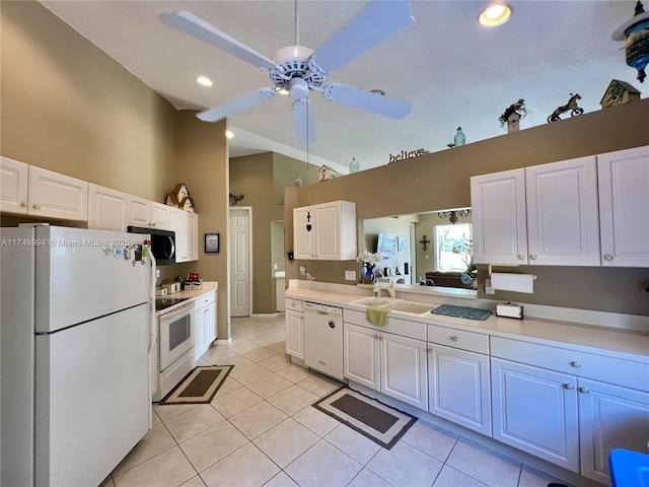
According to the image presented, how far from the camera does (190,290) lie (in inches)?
148

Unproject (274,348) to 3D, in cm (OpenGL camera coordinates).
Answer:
(-77, -161, -394)

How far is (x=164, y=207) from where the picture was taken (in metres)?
3.32

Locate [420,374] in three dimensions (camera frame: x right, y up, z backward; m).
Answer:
(0.82, -1.13, -2.20)

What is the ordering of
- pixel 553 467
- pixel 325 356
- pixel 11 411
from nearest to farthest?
pixel 11 411
pixel 553 467
pixel 325 356

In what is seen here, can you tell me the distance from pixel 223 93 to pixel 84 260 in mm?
2659

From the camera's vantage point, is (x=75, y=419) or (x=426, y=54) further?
(x=426, y=54)

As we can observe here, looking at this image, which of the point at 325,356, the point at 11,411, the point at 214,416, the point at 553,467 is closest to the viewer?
the point at 11,411

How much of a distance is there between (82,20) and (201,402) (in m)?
3.71

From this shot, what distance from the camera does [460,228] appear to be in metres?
6.96

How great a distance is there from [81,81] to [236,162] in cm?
330

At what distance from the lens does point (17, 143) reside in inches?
76.8

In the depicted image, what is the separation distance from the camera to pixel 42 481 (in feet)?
4.39

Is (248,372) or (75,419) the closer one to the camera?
(75,419)

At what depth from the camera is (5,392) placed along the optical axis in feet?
4.48

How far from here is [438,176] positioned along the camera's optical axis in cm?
267

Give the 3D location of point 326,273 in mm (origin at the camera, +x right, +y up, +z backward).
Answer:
(22, -434, -3719)

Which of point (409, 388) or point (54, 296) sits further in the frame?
point (409, 388)

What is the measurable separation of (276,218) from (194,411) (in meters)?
3.76

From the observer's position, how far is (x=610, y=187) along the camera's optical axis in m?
1.60

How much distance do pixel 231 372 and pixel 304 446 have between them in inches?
61.0

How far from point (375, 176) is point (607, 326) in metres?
2.42

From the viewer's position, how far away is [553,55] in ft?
7.80
